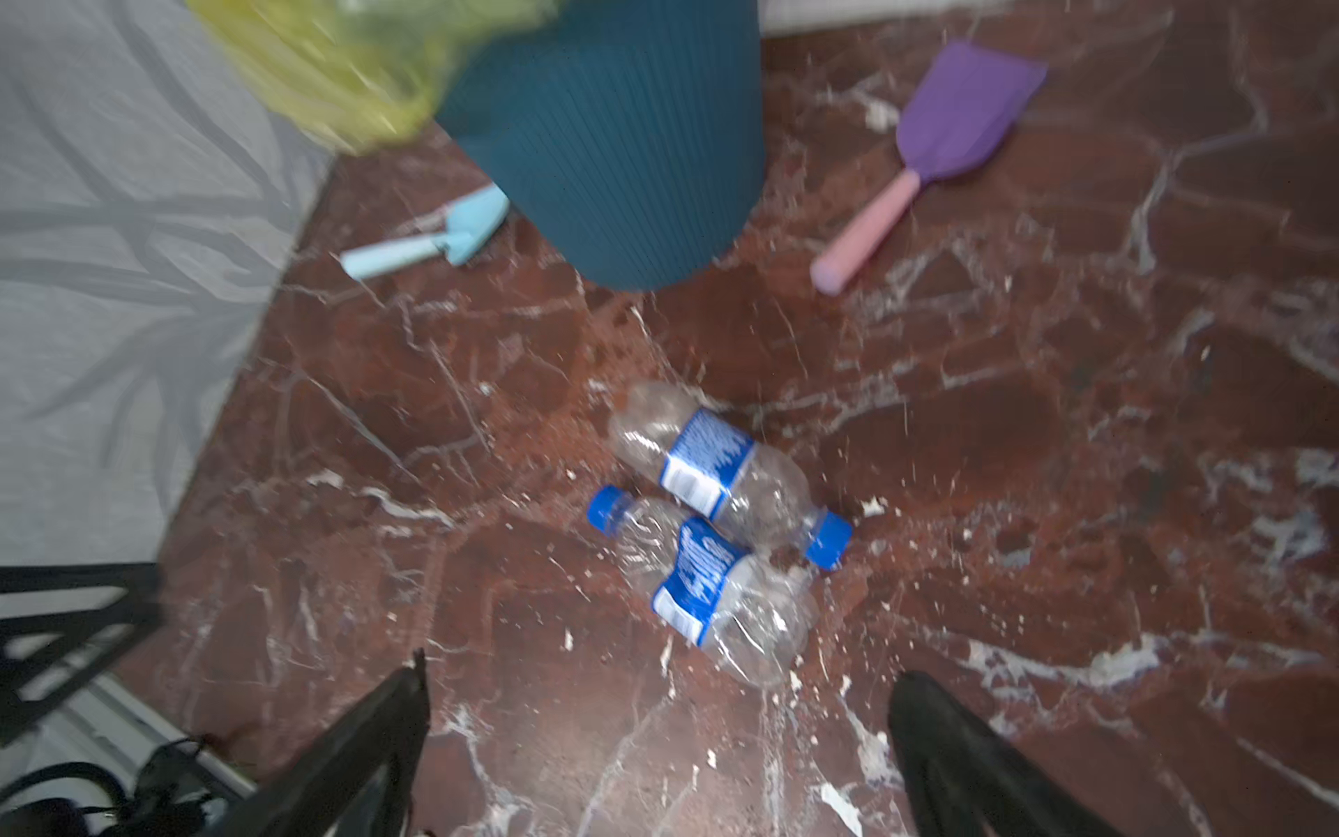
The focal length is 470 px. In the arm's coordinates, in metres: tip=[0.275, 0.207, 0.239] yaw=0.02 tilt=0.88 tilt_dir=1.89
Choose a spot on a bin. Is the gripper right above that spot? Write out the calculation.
Bin: pixel (616, 145)
Where the gripper would land: (761, 642)
Offset right in the picture ≈ -0.045 m
Offset up in the picture ≈ 0.242 m
Picture right, in the arm's axes = (cos(yaw), sin(yaw)) = (cos(0.02), sin(0.02)) = (1.000, 0.020)
Picture up, in the arm's axes = (-sin(yaw), cos(yaw)) = (-0.020, 1.000)
Move = offset right × picture right + offset up × picture up = -0.045 × (1.000, 0.020) + 0.242 × (-0.020, 1.000) = (-0.050, 0.241) m
New position = tip + move = (0.275, 0.207) + (-0.050, 0.241) = (0.225, 0.448) m
Length of the move = √((-0.050)² + 0.241²) = 0.246 m
Lined up (within 0.02 m)? 0.246 ≥ 0.02, so no
